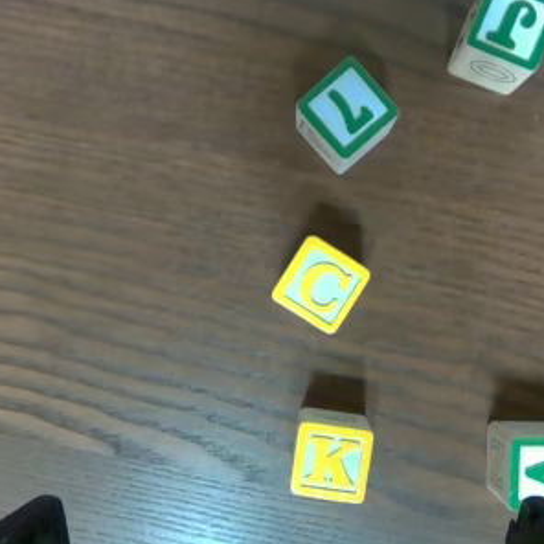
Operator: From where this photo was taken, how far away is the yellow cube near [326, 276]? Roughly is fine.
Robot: 9 inches
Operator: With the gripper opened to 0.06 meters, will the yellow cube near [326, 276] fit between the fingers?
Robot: yes
